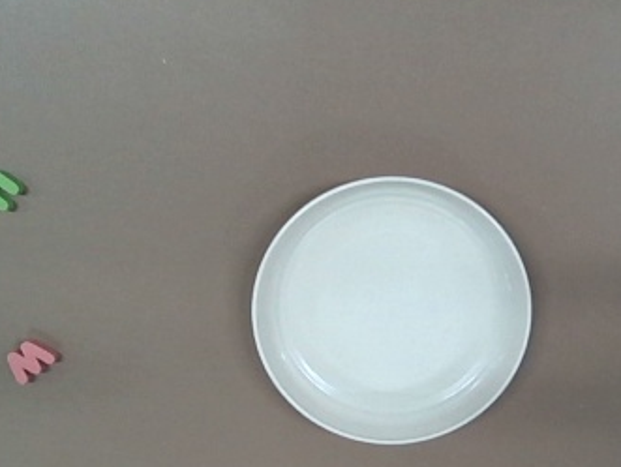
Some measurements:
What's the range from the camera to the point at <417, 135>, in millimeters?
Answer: 509
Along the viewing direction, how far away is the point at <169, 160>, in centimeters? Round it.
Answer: 53
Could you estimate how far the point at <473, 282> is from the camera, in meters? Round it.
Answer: 0.52
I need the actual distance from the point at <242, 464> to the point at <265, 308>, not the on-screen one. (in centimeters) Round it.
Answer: 14
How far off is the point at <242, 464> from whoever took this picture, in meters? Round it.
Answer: 0.57
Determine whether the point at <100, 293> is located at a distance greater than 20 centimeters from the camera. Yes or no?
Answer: Yes
